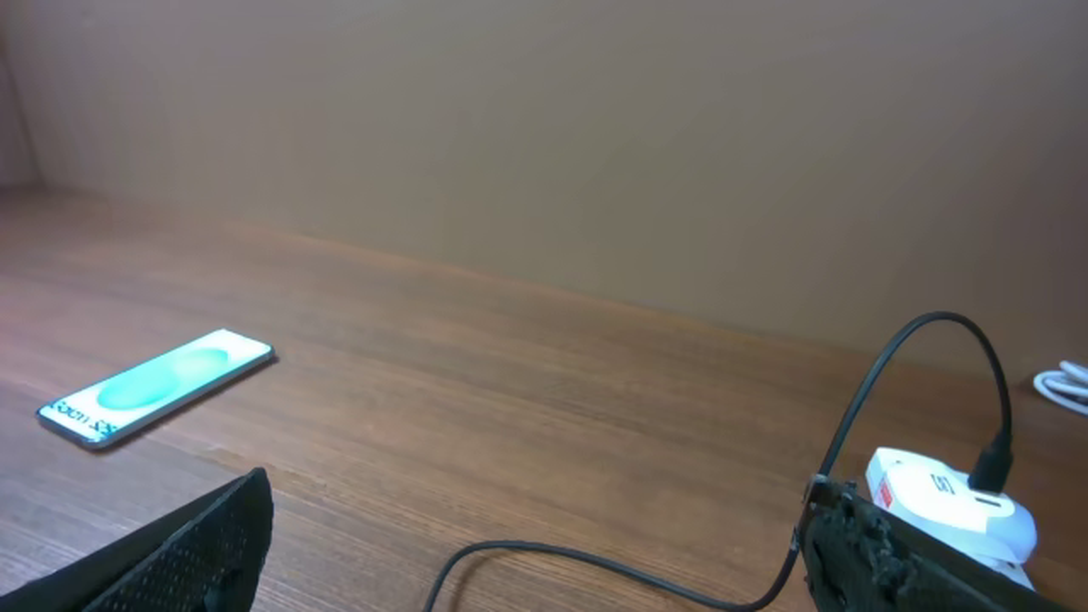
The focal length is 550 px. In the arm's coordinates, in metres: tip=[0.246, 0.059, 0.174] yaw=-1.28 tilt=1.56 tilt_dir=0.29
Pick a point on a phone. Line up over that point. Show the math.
Phone: at (107, 410)
Where the gripper would land: below the picture
Gap right in the picture ≈ -0.280 m
Gap up in the picture ≈ 0.233 m
Picture right, in the arm's axes = (cos(yaw), sin(yaw)) = (cos(-1.28), sin(-1.28)) = (0.287, -0.958)
Picture up, in the arm's axes = (-sin(yaw), cos(yaw)) = (0.958, 0.287)
Move = gap right * picture right + gap up * picture up = -0.280 * (0.287, -0.958) + 0.233 * (0.958, 0.287) = (0.143, 0.335) m
Goal = tip + move = (0.246, 0.059) + (0.143, 0.335) = (0.389, 0.394) m
Length of the move = sqrt(0.143^2 + 0.335^2) = 0.364 m
Lined up to begin with (within 0.02 m)? 0.364 >= 0.02, so no
